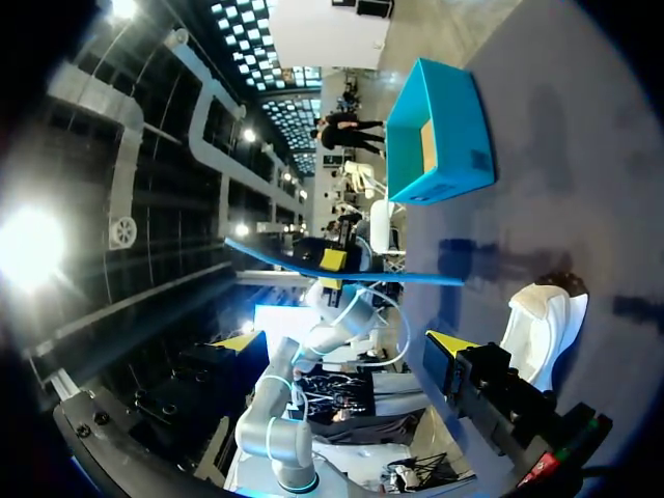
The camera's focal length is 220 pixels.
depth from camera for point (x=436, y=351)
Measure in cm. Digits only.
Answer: 9.5
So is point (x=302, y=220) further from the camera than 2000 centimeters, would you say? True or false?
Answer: false
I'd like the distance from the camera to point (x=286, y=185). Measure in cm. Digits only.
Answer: 735.1
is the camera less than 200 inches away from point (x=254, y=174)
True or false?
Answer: false
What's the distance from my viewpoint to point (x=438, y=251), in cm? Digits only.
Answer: 62.9
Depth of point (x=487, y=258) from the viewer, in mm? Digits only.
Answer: 392
